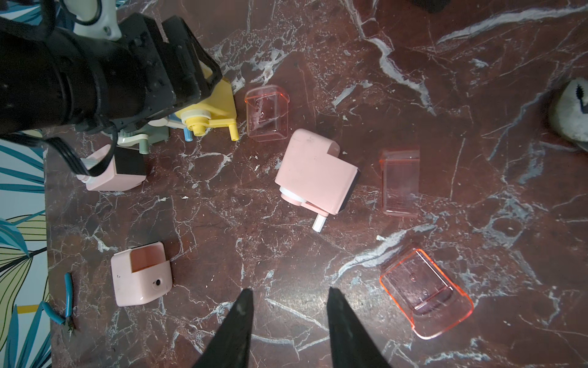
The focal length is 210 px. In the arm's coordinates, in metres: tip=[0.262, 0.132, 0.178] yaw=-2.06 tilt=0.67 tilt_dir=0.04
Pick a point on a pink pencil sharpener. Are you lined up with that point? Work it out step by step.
Pink pencil sharpener: at (315, 178)
Going straight down, the gripper lands at: (341, 240)
Gap right in the image ≈ -0.017 m
Gap up in the image ≈ 0.066 m
Image right, in the arm's axes = (cos(yaw), sin(yaw)) = (cos(-2.06), sin(-2.06)) = (-0.470, -0.883)
Image up, in the arm's axes = (-sin(yaw), cos(yaw)) = (0.883, -0.470)
Move = gap right × image right + gap up × image up = -0.017 × (-0.470, -0.883) + 0.066 × (0.883, -0.470) = (0.066, -0.016) m
New position = tip + move = (0.262, 0.132) + (0.066, -0.016) = (0.328, 0.116) m
Distance to move = √(0.066² + (-0.016)²) = 0.068 m
Lined up (within 0.02 m)? 0.068 ≥ 0.02, so no
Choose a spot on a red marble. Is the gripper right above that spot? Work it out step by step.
Red marble: at (448, 81)
Going straight down, the gripper lands at: (341, 240)
Gap right in the image ≈ 0.114 m
Gap up in the image ≈ 0.162 m
Image right, in the arm's axes = (cos(yaw), sin(yaw)) = (cos(-2.06), sin(-2.06)) = (-0.470, -0.883)
Image up, in the arm's axes = (-sin(yaw), cos(yaw)) = (0.883, -0.470)
Move = gap right × image right + gap up × image up = 0.114 × (-0.470, -0.883) + 0.162 × (0.883, -0.470) = (0.089, -0.177) m
New position = tip + move = (0.262, 0.132) + (0.089, -0.177) = (0.351, -0.045) m
Distance to move = √(0.089² + (-0.177)²) = 0.198 m
Lined up (within 0.02 m)? 0.198 ≥ 0.02, so no
